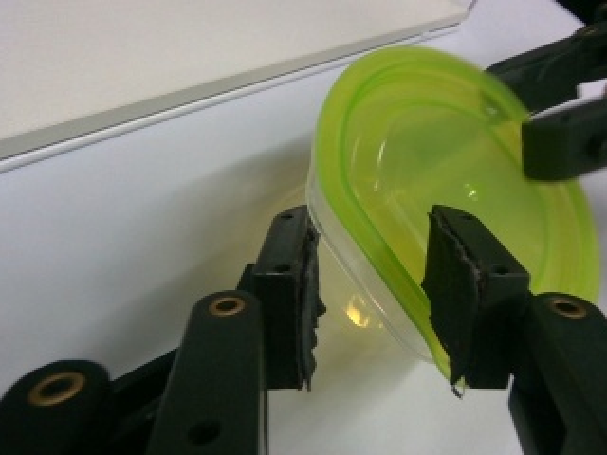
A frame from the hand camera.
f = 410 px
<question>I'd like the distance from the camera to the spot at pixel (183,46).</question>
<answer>19.1 cm</answer>
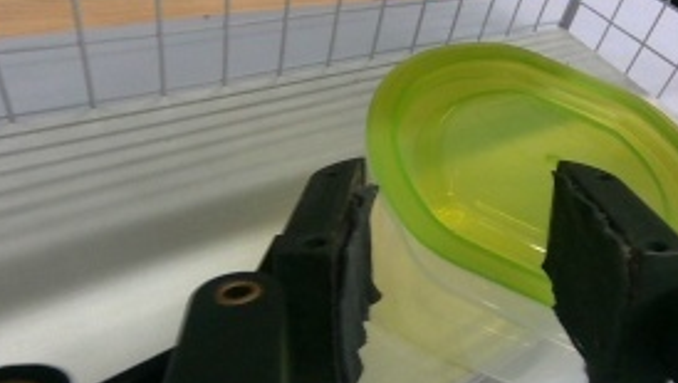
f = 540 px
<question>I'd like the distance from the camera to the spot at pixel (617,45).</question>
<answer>35.3 cm</answer>
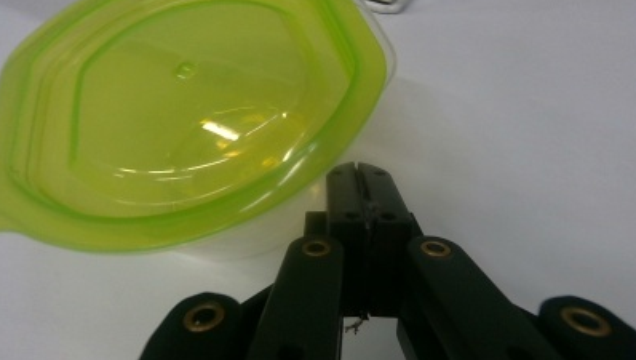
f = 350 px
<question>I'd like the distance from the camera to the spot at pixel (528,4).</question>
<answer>18.2 cm</answer>
